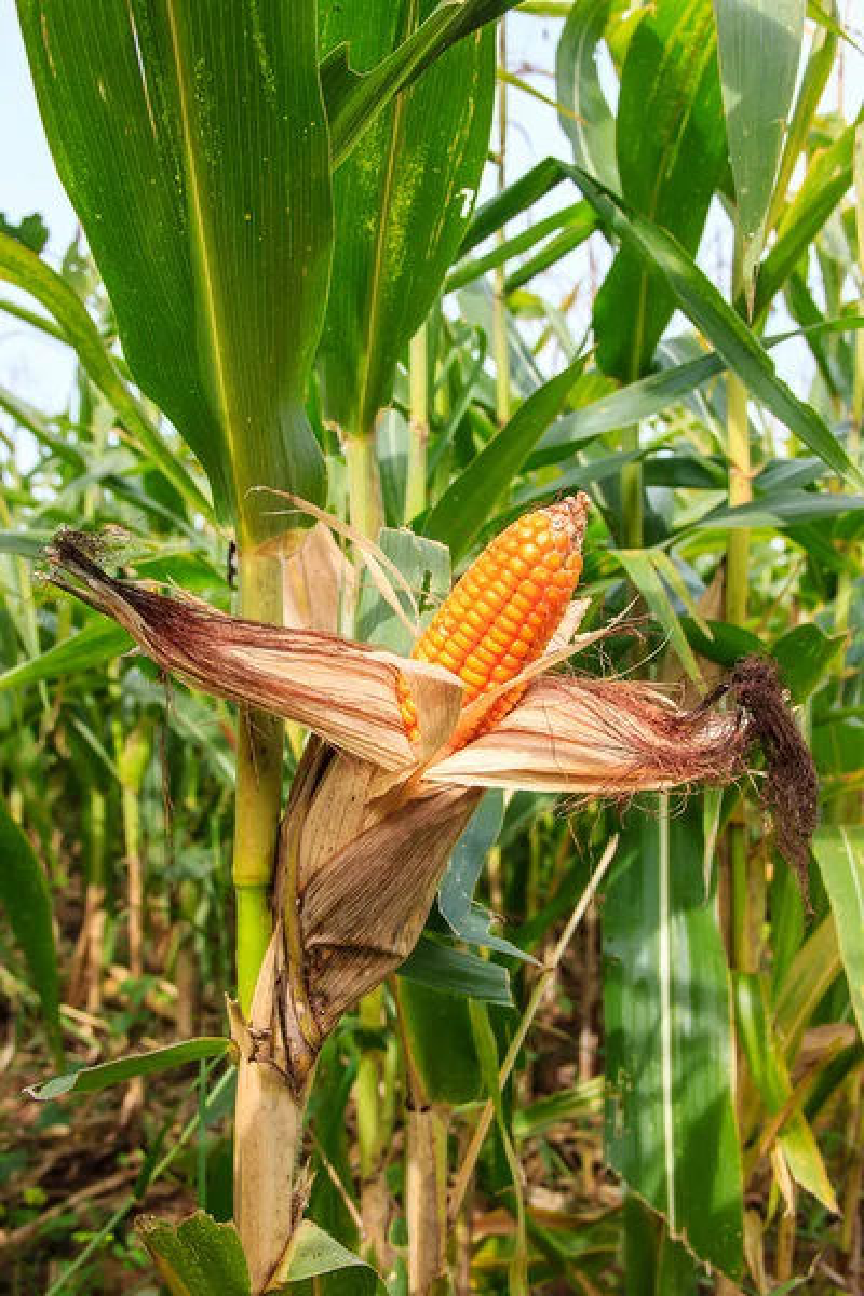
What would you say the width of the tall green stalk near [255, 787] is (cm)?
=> 2.2
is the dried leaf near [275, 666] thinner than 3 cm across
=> no
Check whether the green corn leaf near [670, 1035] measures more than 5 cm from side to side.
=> yes
